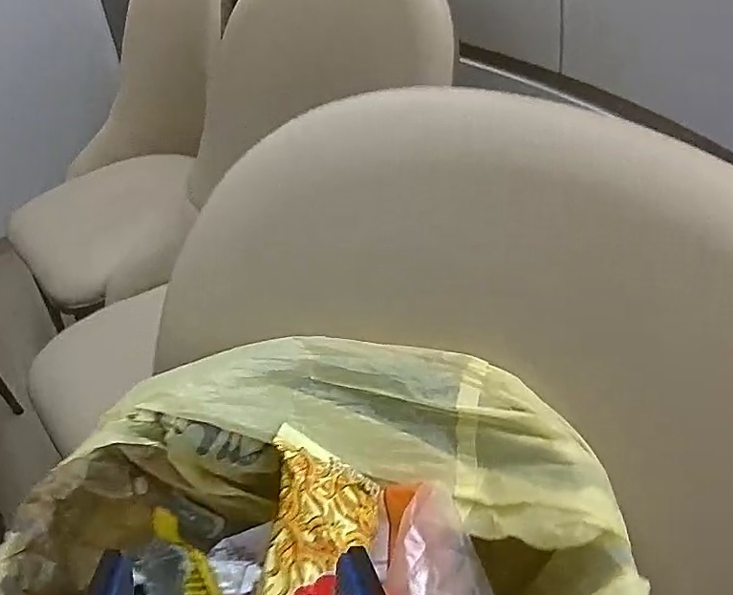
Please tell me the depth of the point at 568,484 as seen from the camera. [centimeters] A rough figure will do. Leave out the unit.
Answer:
20
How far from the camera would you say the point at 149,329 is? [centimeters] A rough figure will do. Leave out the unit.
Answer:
81
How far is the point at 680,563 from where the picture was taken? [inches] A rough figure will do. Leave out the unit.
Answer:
8
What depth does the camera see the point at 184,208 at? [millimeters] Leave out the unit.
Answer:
899
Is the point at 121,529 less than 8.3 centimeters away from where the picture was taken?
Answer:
No.
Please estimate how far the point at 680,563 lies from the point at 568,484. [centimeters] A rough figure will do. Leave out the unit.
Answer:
6
